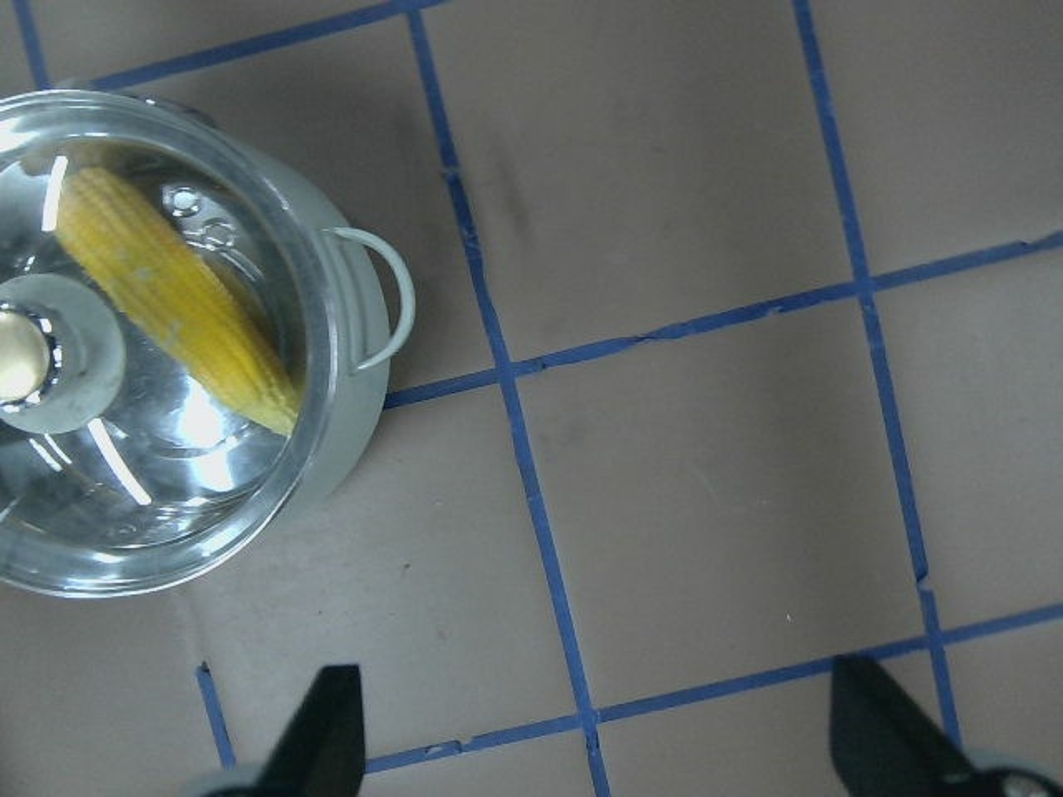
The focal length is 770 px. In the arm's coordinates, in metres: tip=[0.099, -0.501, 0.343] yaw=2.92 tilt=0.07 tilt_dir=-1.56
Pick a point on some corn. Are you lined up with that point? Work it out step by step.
Corn: at (153, 278)
Spot straight below the gripper: (564, 474)
Offset right in the picture ≈ -0.214 m
Offset up in the picture ≈ 0.119 m
Picture right, in the arm's axes = (cos(yaw), sin(yaw)) = (cos(2.92), sin(2.92)) = (-0.976, 0.220)
Picture up, in the arm's axes = (-sin(yaw), cos(yaw)) = (-0.220, -0.976)
Move = offset right × picture right + offset up × picture up = -0.214 × (-0.976, 0.220) + 0.119 × (-0.220, -0.976) = (0.183, -0.163) m
New position = tip + move = (0.099, -0.501) + (0.183, -0.163) = (0.282, -0.664) m
Length of the move = √(0.183² + (-0.163)²) = 0.245 m
Lined up (within 0.02 m)? 0.245 ≥ 0.02, so no
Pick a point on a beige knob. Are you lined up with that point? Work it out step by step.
Beige knob: at (24, 344)
Spot straight below the gripper: (564, 474)
Offset right in the picture ≈ -0.218 m
Offset up in the picture ≈ 0.080 m
Picture right, in the arm's axes = (cos(yaw), sin(yaw)) = (cos(2.92), sin(2.92)) = (-0.976, 0.220)
Picture up, in the arm's axes = (-sin(yaw), cos(yaw)) = (-0.220, -0.976)
Move = offset right × picture right + offset up × picture up = -0.218 × (-0.976, 0.220) + 0.080 × (-0.220, -0.976) = (0.195, -0.126) m
New position = tip + move = (0.099, -0.501) + (0.195, -0.126) = (0.294, -0.627) m
Length of the move = √(0.195² + (-0.126)²) = 0.232 m
Lined up (within 0.02 m)? 0.232 ≥ 0.02, so no
